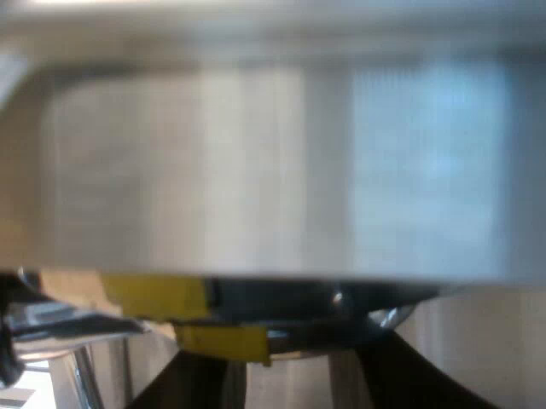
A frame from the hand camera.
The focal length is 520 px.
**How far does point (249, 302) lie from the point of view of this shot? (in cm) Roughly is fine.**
Depth: 6 cm.

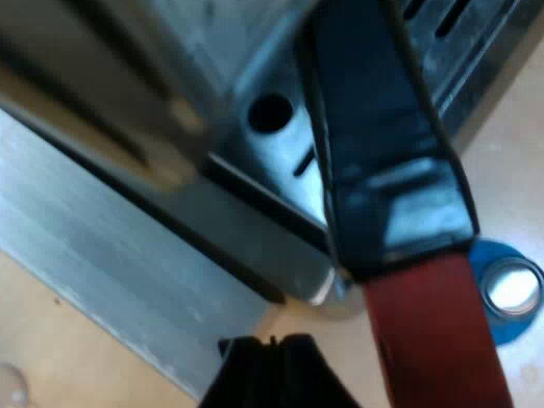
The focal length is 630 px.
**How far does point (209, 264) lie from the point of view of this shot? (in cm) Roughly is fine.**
Depth: 26 cm.

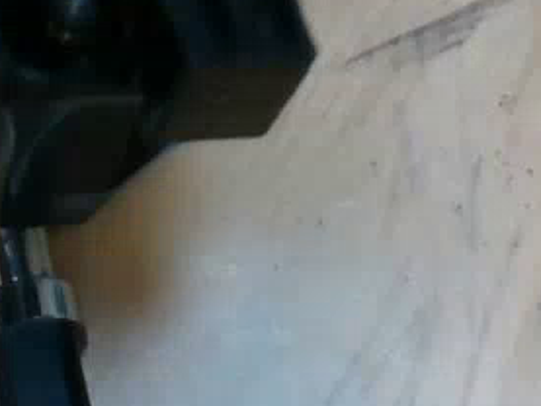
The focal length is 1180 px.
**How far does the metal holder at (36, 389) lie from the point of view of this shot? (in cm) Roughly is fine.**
Depth: 27 cm.

